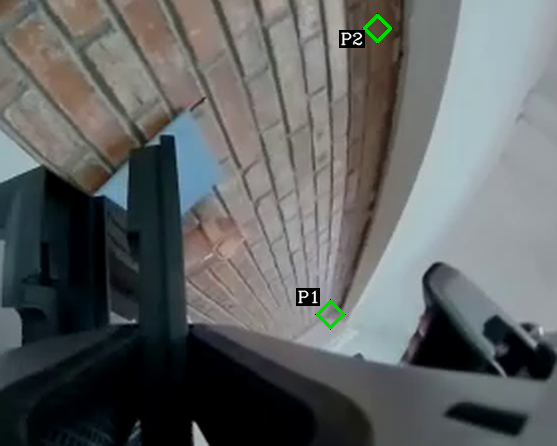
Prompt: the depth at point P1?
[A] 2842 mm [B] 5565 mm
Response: [A] 2842 mm

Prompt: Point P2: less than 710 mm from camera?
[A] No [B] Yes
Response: [B] Yes

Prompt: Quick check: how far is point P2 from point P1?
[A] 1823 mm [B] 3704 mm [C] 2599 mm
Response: [C] 2599 mm

